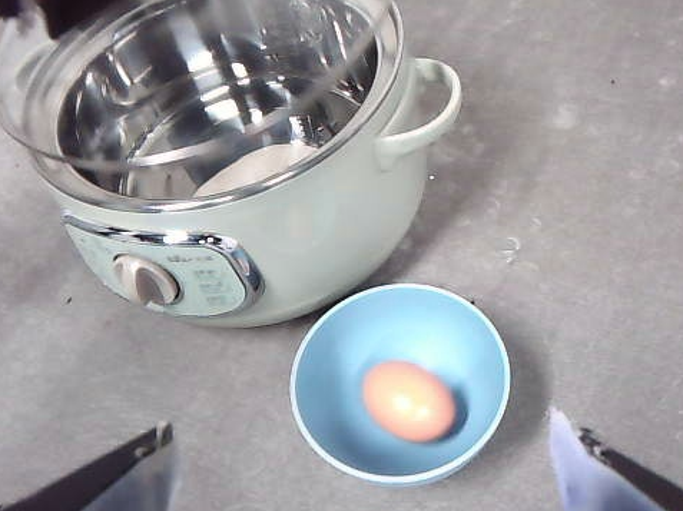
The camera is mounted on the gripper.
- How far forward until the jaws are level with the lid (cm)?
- ~40.5 cm
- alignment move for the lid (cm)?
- 12.2 cm left, 5.8 cm up
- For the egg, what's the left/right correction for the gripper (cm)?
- 2.2 cm right
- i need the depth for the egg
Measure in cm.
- ~36.5 cm
